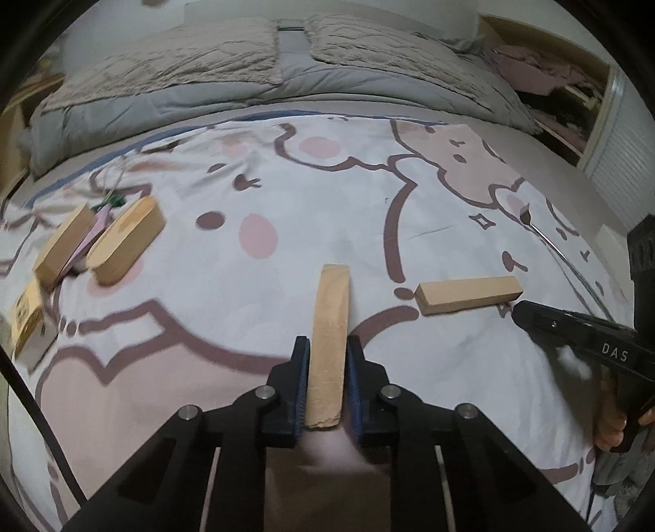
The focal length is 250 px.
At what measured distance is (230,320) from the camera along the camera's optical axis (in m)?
0.136

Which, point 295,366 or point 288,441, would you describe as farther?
point 295,366

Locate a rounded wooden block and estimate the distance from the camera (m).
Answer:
[330, 327], 0.119 m

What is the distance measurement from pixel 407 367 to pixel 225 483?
10.8cm

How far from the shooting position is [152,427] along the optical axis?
0.298ft

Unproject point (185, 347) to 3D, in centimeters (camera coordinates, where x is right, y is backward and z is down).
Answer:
(-7.8, -12.2, 3.7)

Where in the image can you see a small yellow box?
(27, 321)

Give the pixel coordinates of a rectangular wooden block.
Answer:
(469,294)

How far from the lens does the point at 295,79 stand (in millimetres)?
479

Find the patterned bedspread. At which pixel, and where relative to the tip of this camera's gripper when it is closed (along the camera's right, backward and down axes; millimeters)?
(287, 196), offset (-33, -81, -109)

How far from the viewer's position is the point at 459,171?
0.297 m

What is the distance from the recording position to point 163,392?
0.104m

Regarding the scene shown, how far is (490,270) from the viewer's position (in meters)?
0.181

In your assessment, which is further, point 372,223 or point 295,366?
point 372,223

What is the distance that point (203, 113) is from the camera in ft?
1.426

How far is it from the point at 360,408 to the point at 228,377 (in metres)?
0.073

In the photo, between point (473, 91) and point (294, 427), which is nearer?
point (294, 427)

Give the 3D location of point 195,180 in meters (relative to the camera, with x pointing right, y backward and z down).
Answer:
(-0.131, -0.215, -0.101)

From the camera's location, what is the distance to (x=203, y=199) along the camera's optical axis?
7.94 inches

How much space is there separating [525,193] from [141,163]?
54.4cm

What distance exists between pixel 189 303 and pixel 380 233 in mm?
148
